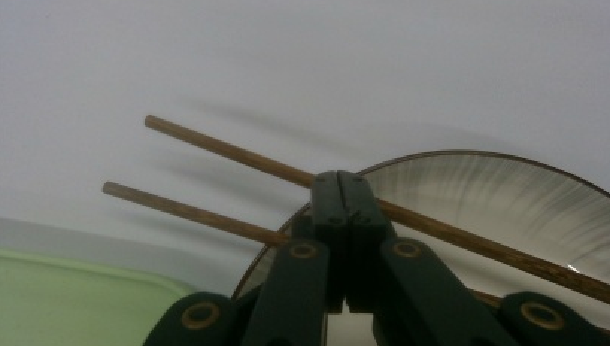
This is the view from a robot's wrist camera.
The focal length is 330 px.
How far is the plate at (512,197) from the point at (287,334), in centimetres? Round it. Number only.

15

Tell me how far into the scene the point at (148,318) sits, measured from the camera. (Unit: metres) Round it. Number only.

0.16

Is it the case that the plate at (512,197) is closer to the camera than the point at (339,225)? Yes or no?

no

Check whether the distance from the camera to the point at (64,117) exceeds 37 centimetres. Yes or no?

no

